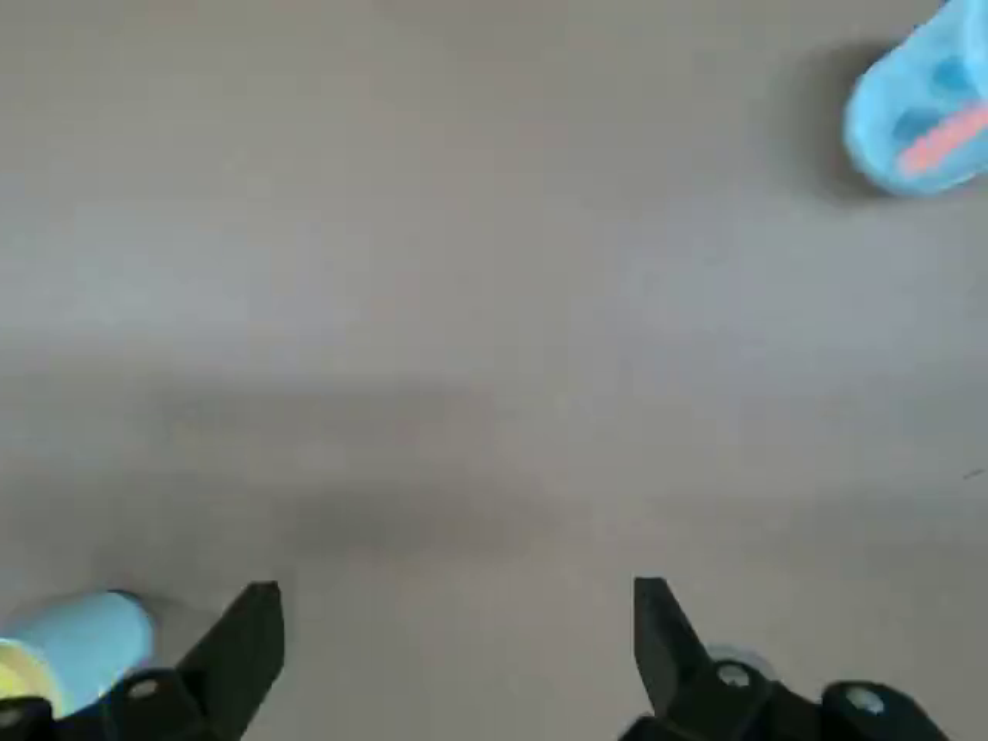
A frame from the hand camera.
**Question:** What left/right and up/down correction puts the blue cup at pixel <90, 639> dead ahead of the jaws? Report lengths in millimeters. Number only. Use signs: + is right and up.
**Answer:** (-232, -125)

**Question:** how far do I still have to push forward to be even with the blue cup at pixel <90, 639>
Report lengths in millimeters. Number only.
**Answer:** 181

